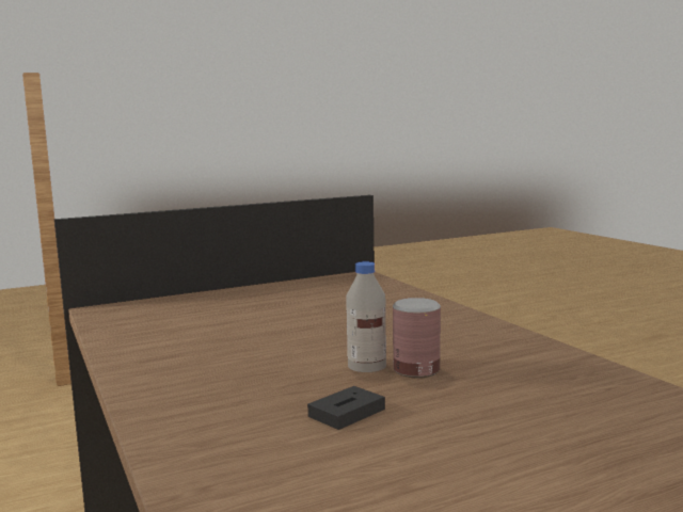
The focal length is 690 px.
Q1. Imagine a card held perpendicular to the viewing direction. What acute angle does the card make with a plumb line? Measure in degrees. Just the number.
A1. 11

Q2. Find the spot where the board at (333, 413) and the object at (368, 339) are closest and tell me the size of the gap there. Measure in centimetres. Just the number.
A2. 10.4

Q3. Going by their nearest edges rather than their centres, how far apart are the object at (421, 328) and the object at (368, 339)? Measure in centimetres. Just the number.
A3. 1.4

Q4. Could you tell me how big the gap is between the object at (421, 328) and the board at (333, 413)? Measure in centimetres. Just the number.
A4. 10.8

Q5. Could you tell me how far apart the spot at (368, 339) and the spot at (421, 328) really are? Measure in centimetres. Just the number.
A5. 9.0

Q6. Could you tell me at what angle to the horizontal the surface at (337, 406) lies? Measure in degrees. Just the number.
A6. 4

